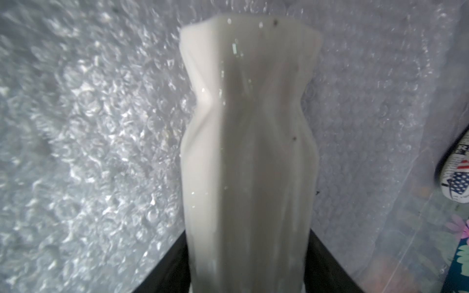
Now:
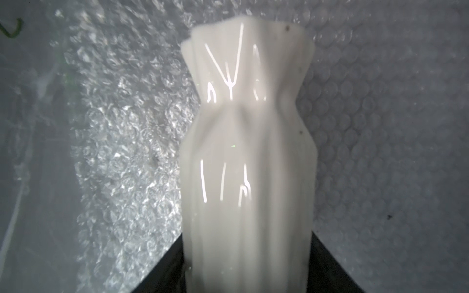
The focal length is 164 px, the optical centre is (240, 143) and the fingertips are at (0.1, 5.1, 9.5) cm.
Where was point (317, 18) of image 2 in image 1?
out of view
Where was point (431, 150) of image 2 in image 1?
[349, 135]
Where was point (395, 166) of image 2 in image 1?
[325, 148]
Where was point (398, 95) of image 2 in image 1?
[332, 85]
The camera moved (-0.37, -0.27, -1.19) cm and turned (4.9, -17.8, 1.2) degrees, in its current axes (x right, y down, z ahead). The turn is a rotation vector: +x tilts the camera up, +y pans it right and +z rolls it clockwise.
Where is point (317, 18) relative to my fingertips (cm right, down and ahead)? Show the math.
Same point in image 1: out of view, so can't triangulate
Depth by eye ~ 9.9 cm
Right of the camera ~ 4.6 cm
Down from the camera ~ -7.0 cm
From the fingertips = (right, down, depth) - fingertips = (4.6, -7.0, 9.9) - (0.1, 5.1, 9.5) = (4.5, -12.1, 0.4) cm
Would closing now pinch that exact spot? no
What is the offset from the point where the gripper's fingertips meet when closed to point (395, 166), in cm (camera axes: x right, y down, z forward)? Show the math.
Same point in image 1: (325, 148)
Lens distortion: small
With the camera's turn undone = (325, 148) rotated by (-4.9, 17.8, -1.2) degrees = (406, 162)
Shift in x = 406 - 395 = 11 px
Pixels from centre = 406 - 240 = 166 px
Depth = (focal length * move right - pixels from centre * move ahead) / shift = (164 * (-0.37) - 166 * (-1.19)) / 11 = (-60.68 - (-197.54)) / 11 = 136.86 / 11 = 12.4 cm
Right of the camera = (x - centre x) * depth / focal length = (395 - 240) * 12.4 / 164 = 11.7 cm
Down from the camera = (y - centre y) * depth / focal length = (166 - 143) * 12.4 / 164 = 1.7 cm
From the fingertips = (right, down, depth) - fingertips = (11.7, 1.7, 12.4) - (0.1, 5.1, 9.5) = (11.6, -3.4, 2.9) cm
Would closing now pinch that exact spot? no
